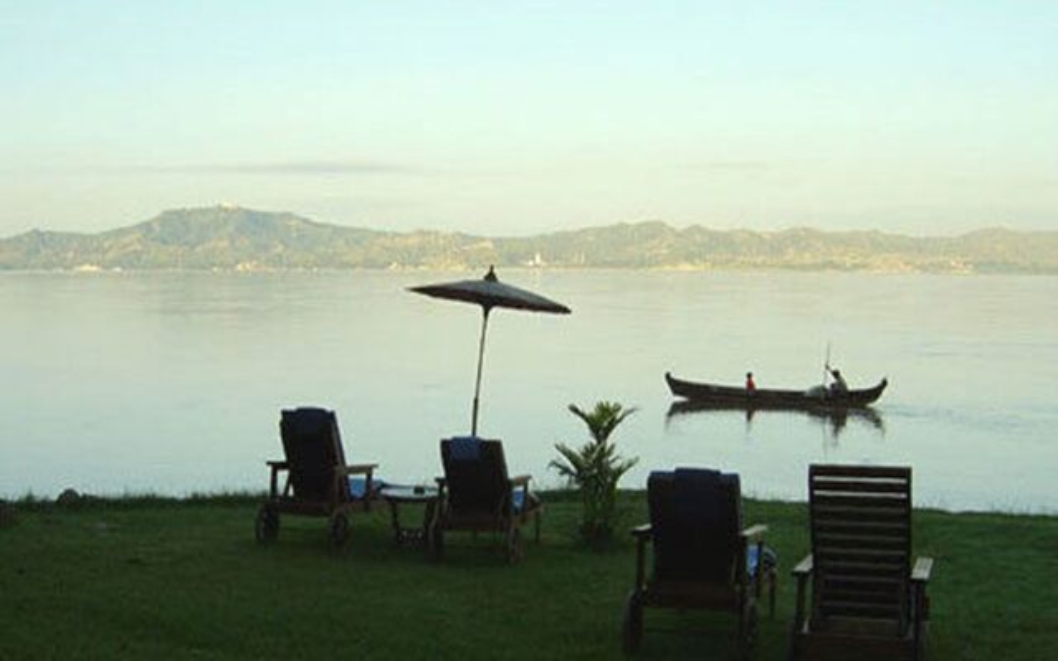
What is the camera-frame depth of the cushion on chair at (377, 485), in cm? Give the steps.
Edge pixels: (348, 482), (387, 484)
Physical size across the view: about 32.8 cm
Size in pixels = sqrt((387 - 348)^2 + (484 - 482)^2) = 39 px
Focal length: about 1500 px
Distance from the camera = focal length * physical size / size in pixels = 1500 * 32.8 / 39 = 1261.5 cm
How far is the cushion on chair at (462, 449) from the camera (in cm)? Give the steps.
Edge pixels: (448, 448), (480, 448)
Physical size across the view: about 24.0 cm
Size in pixels = 480 - 448 = 32 px
Distance from the camera = focal length * physical size / size in pixels = 1500 * 24.0 / 32 = 1125.0 cm
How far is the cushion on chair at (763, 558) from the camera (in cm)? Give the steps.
Edge pixels: (753, 543), (753, 576)
Physical size across the view: about 19.7 cm
Size in pixels = 576 - 543 = 33 px
Distance from the camera = focal length * physical size / size in pixels = 1500 * 19.7 / 33 = 895.5 cm
